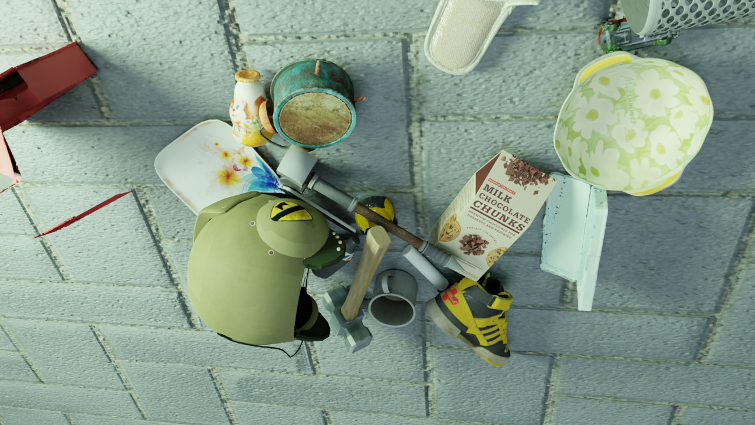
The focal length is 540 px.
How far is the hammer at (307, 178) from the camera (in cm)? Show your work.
Edges: (288, 148), (464, 274)
Real size across the line of sight ≈ 32.7 cm
Size in the image = √((464 − 288)² + (274 − 148)²) = 216 px
Distance from the camera = focal length × real size ÷ size in the image = 540 × 32.7 ÷ 216 = 81.8 cm
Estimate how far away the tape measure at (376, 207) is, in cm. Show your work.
Edges: (354, 219), (394, 207)
Real size across the line of sight ≈ 6.8 cm
Size in the image = √((394 − 354)² + (219 − 207)²) = 42 px
Distance from the camera = focal length × real size ÷ size in the image = 540 × 6.8 ÷ 42 = 87.4 cm
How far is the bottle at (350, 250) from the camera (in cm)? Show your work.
Edges: (317, 277), (359, 237)
Real size across the line of sight ≈ 10.1 cm
Size in the image = √((359 − 317)² + (277 − 237)²) = 58 px
Distance from the camera = focal length × real size ÷ size in the image = 540 × 10.1 ÷ 58 = 94.0 cm
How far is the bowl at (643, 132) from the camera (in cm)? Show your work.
Edges: (556, 123), (711, 123)
Real size across the line of sight ≈ 20.7 cm
Size in the image = 711 − 556 = 155 px
Distance from the camera = focal length × real size ÷ size in the image = 540 × 20.7 ÷ 155 = 72.1 cm
